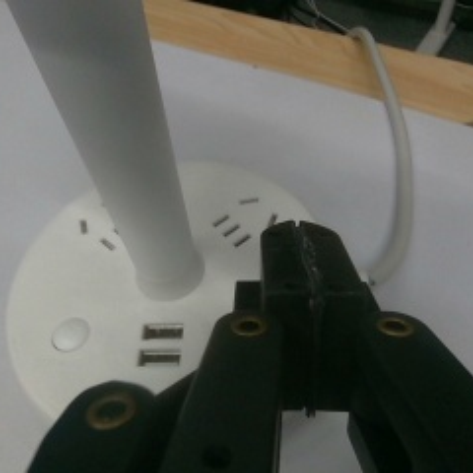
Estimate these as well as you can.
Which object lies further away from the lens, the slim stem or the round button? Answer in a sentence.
Seen from the camera, of the slim stem and the round button the further one is the round button.
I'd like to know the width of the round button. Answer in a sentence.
The estimated width of the round button is 11 millimeters.
